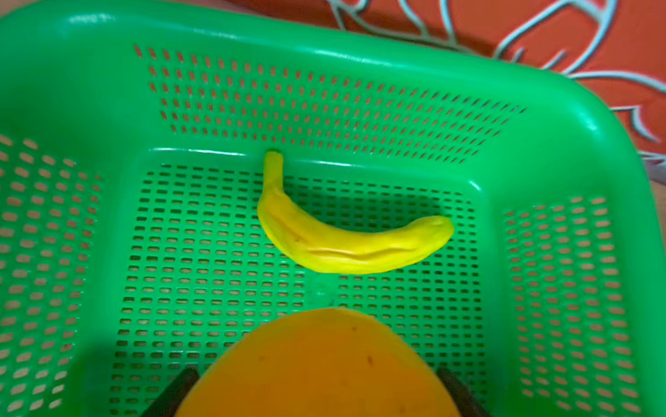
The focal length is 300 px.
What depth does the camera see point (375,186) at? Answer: 25.7 cm
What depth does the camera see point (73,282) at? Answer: 17.5 cm
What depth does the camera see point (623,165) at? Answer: 20.2 cm
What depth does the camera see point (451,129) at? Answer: 22.6 cm
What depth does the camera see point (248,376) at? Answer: 6.2 cm
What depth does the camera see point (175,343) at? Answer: 20.0 cm
